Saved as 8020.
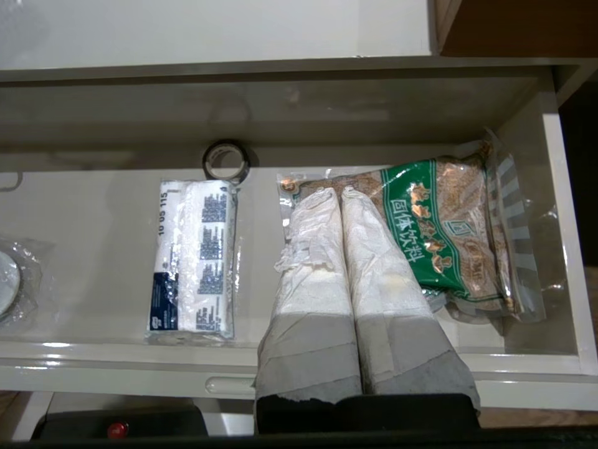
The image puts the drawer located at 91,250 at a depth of 53 cm.
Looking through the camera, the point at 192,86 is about 39 cm away.
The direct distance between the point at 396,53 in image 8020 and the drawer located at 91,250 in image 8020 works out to 44 cm.
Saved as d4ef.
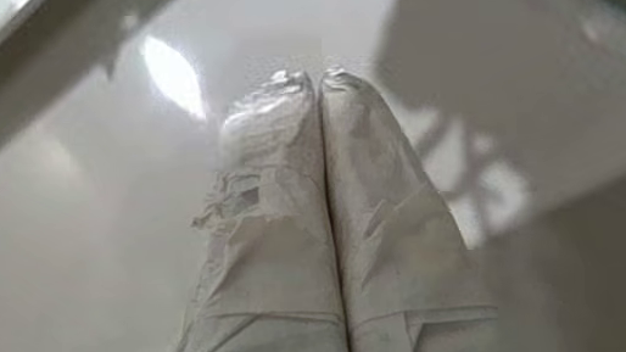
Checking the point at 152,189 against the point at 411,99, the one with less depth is the point at 411,99.
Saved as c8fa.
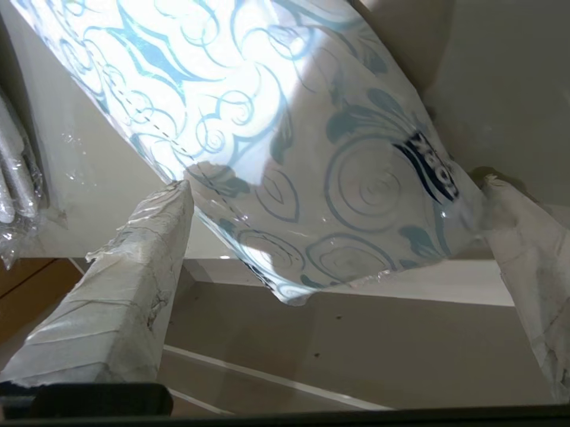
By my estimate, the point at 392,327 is 48 cm from the camera.
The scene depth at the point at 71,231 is 37 cm.
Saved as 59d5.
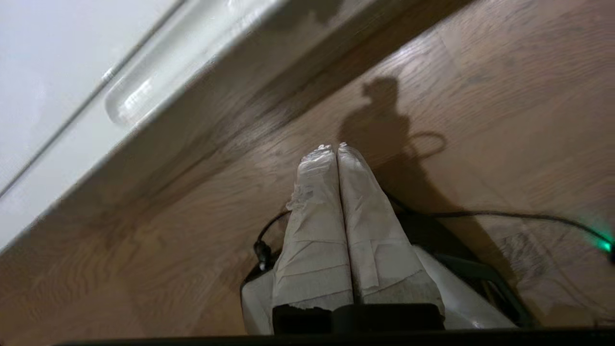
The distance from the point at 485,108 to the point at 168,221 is 76 cm.
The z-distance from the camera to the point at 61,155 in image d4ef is 50 cm.
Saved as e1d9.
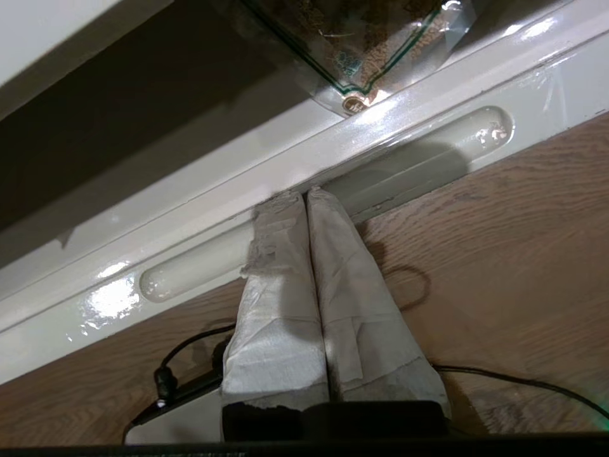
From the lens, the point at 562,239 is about 65 cm away.
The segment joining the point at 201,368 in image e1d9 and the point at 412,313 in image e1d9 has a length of 40 cm.
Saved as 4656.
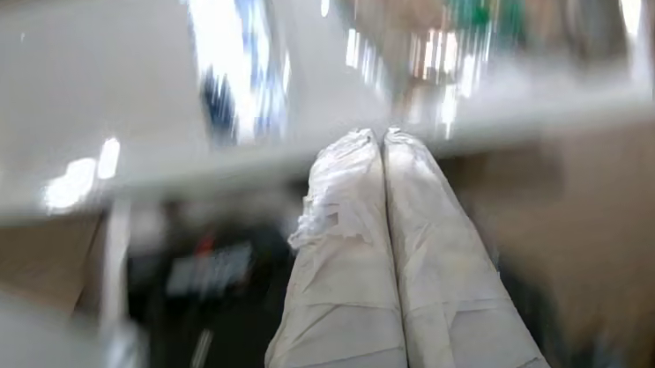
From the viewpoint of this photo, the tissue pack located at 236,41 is 63 cm away.
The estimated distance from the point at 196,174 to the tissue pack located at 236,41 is 18 cm.
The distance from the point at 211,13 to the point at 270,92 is 11 cm.
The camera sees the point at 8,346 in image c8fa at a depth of 153 cm.
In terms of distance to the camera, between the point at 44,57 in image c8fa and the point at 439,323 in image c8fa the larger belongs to the point at 439,323 in image c8fa.
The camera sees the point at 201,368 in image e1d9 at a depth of 76 cm.
